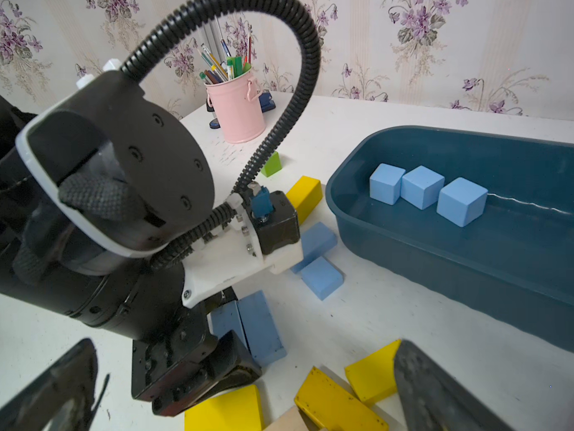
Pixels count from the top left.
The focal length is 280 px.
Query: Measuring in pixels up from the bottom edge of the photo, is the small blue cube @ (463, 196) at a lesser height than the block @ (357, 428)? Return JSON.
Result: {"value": "no"}
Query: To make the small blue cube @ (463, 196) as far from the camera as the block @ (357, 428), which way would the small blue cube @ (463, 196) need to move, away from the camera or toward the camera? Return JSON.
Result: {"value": "toward the camera"}
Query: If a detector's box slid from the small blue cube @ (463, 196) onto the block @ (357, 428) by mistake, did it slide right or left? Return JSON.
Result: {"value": "left"}
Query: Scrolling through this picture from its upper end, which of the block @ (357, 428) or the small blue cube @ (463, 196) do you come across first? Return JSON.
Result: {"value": "the small blue cube"}
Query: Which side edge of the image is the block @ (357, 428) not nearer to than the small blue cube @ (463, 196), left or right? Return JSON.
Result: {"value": "right"}
